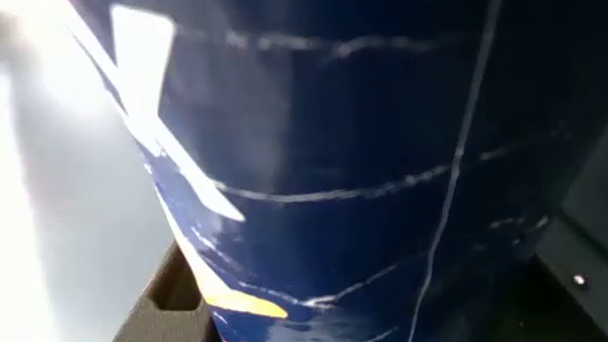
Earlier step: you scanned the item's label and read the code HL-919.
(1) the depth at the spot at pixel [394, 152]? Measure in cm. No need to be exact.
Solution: approximately 5cm
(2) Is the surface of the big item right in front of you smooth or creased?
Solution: Its surface is creased.
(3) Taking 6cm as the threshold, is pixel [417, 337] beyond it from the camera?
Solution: yes
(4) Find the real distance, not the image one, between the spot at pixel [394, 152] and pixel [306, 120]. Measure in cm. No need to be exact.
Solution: approximately 1cm
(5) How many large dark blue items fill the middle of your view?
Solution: There is one large dark blue item.
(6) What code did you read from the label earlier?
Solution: HL-919
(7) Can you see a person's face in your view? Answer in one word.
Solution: No
